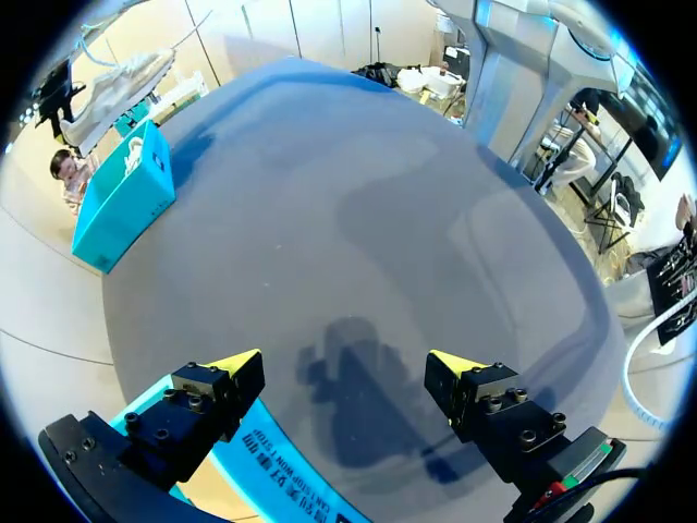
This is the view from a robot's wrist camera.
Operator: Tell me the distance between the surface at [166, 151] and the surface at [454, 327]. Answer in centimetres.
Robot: 81.8 cm
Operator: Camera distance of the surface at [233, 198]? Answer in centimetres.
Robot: 38.4 cm
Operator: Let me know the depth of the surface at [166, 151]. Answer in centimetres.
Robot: 46.0 cm
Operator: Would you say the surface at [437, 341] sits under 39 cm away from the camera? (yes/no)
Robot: Yes
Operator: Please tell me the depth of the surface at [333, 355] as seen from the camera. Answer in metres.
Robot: 0.277 m
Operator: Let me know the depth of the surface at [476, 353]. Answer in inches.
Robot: 10.3 in
